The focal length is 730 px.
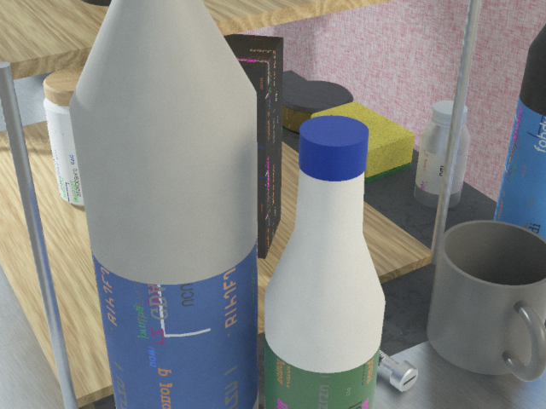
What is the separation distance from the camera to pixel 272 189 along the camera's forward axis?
599 mm

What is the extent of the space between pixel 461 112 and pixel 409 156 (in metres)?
0.204

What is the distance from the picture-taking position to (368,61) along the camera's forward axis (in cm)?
121.7

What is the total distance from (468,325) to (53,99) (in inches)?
15.03

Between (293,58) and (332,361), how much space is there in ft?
3.513

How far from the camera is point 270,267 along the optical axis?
59.7cm

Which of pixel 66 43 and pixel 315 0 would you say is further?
pixel 315 0

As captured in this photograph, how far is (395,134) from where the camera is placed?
731 millimetres

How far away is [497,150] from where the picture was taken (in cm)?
107.7

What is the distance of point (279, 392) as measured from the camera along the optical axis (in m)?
0.375

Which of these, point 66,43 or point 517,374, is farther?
point 517,374

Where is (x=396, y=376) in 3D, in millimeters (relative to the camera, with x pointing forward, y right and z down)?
(489, 82, 115)

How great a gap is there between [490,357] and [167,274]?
0.868 feet

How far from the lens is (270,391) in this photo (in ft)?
1.262

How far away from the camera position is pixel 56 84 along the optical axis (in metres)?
0.618

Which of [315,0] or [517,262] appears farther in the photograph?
[517,262]

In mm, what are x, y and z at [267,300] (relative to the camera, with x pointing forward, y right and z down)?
(360, -3, 48)
